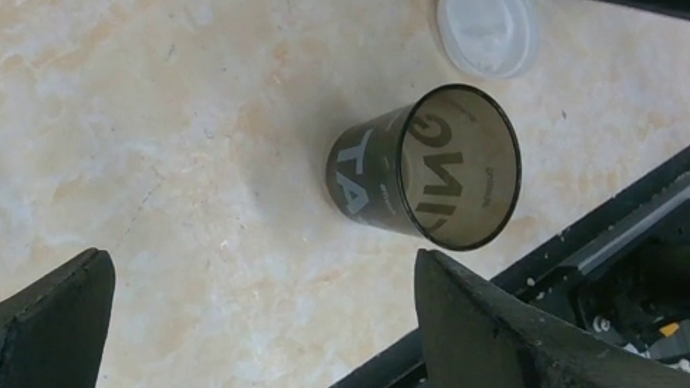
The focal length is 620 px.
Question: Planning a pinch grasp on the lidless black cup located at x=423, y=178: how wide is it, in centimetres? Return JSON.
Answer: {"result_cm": 10}

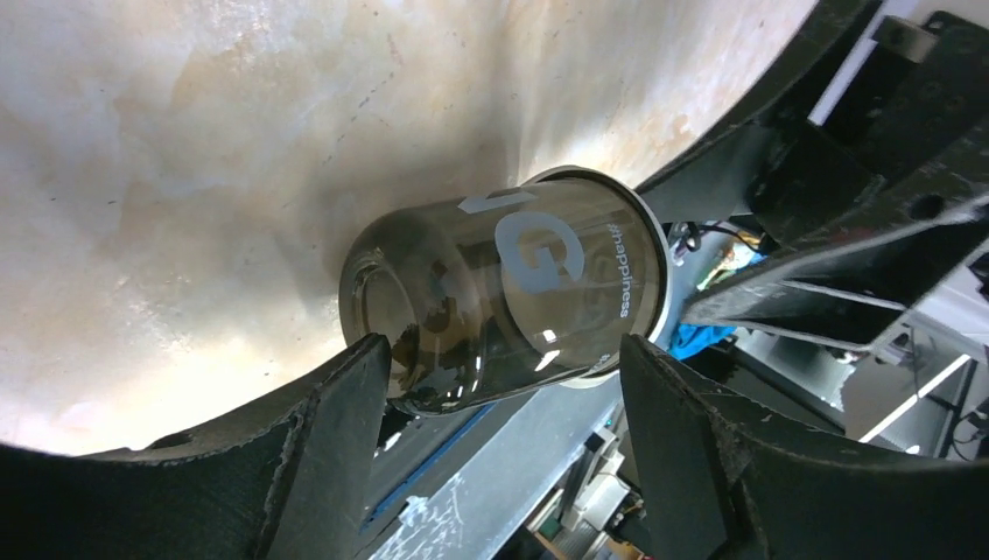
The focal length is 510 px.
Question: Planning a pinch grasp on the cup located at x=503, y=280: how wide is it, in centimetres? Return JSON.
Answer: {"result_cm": 6}

